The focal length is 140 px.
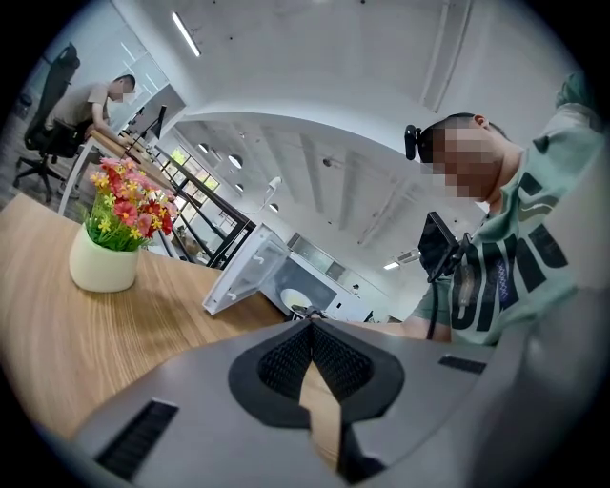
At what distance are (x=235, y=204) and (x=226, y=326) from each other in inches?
296.83

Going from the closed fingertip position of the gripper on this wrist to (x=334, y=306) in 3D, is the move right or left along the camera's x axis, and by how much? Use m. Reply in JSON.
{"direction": "right", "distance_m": 0.094}

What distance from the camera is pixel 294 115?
1257 mm

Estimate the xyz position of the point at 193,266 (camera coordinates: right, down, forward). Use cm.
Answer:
(-38.4, 6.3, 40.8)

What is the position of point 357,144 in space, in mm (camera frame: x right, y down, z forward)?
(457, -956, 1125)

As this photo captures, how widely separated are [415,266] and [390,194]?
273.7cm

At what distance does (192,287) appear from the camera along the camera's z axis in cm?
31.6

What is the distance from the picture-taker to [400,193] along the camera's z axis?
9.041 feet

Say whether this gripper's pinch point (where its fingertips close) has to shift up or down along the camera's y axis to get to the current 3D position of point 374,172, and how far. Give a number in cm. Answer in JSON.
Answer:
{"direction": "up", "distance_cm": 173.6}

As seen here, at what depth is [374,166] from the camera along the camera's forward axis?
2.704 m

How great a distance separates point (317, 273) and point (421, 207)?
3280 millimetres

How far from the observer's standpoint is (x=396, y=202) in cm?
302.0

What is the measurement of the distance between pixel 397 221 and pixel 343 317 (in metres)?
3.877

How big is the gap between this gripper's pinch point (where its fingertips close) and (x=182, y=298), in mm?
333

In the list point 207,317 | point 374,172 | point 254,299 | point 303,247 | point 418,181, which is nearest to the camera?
point 207,317

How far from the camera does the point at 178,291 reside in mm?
263

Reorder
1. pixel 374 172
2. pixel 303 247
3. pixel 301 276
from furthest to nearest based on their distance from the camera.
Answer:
pixel 303 247
pixel 374 172
pixel 301 276

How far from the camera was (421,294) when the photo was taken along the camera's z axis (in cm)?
408.9

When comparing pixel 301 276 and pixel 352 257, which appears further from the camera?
pixel 352 257

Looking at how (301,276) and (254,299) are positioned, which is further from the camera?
(301,276)

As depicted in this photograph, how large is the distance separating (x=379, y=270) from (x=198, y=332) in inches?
257.61

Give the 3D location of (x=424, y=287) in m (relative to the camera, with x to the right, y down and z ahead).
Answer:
(4.065, 1.390, 4.153)

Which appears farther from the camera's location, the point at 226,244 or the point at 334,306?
the point at 226,244

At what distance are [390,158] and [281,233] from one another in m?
6.002

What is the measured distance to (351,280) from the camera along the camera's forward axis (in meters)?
6.033

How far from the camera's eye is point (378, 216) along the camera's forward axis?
3759mm

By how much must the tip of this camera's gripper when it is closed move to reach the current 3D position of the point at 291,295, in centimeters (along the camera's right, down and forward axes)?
(-8.5, 16.3, 51.5)
